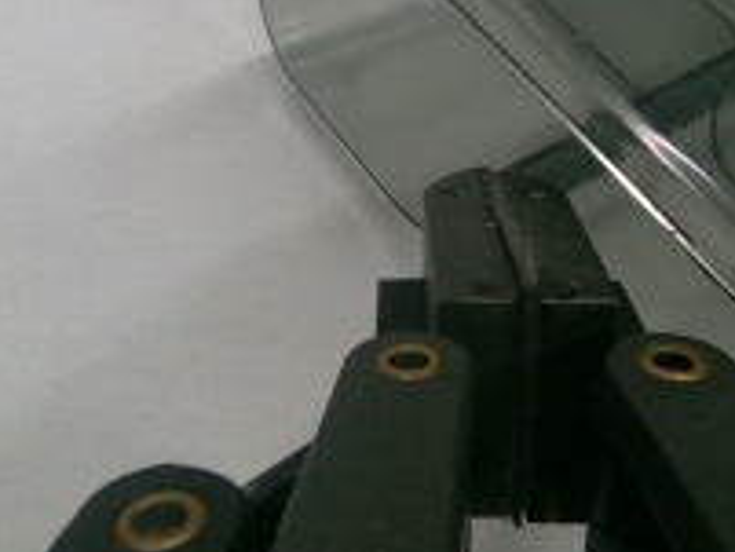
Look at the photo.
<question>Who is nearer to the camera, pixel [290, 385] or pixel [217, 23]?</question>
<answer>pixel [290, 385]</answer>
<question>How far from the camera would you say pixel [217, 89] is? (Unit: cm)</question>
<answer>14.7cm</answer>
<question>Given pixel [60, 151] and pixel [93, 396], return the one closer to the camera.</question>
<answer>pixel [93, 396]</answer>
<question>Distance, pixel [290, 385] to pixel [232, 85]? (Unit: cm)</question>
<answer>6.1cm</answer>
<question>camera to pixel [543, 550] distance pls
(Unit: cm)</question>
<answer>11.0cm</answer>
